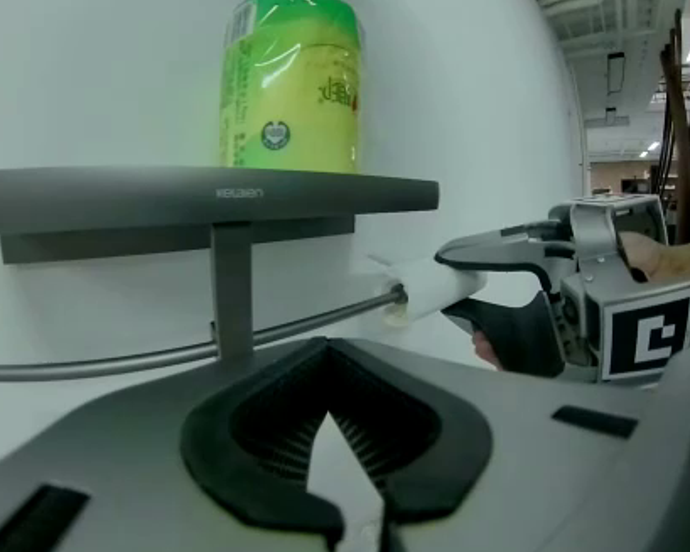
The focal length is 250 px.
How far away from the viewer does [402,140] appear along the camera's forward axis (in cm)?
26.1

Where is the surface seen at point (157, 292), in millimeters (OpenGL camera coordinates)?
(-128, -17, -153)

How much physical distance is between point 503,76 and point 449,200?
40.0cm

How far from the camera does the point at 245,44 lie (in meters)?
0.09

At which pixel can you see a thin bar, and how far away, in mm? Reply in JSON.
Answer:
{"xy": [108, 362], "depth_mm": 88}

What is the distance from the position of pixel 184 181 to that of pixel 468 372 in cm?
11.4

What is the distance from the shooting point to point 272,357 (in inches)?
3.71

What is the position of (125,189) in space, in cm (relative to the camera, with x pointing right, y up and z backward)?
(-7.0, 2.4, -6.1)

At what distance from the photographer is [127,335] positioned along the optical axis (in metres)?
0.15

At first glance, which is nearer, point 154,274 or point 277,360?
point 277,360

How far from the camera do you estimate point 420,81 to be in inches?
10.13

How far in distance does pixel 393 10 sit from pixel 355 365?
0.37 meters

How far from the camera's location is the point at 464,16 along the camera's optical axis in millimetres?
294

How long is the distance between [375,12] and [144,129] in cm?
27.3

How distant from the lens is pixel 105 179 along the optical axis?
57 mm

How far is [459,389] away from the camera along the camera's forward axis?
7.3 cm

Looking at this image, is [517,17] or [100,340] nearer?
[100,340]
